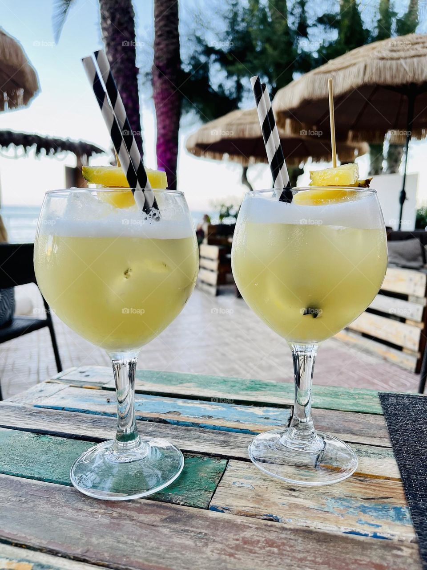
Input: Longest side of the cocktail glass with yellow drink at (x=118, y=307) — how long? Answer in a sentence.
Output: In the real world, the longest dimension of the cocktail glass with yellow drink at (x=118, y=307) is about 8.1 in.
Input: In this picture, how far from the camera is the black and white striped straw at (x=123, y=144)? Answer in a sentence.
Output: The distance between the camera and the black and white striped straw at (x=123, y=144) comes out to 13.2 in.
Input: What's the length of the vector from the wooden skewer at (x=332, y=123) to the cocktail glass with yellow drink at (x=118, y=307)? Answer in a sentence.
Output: Going straight from the wooden skewer at (x=332, y=123) to the cocktail glass with yellow drink at (x=118, y=307) covers 8.2 in.
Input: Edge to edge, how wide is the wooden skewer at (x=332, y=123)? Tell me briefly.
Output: The wooden skewer at (x=332, y=123) measures 0.1 in across.
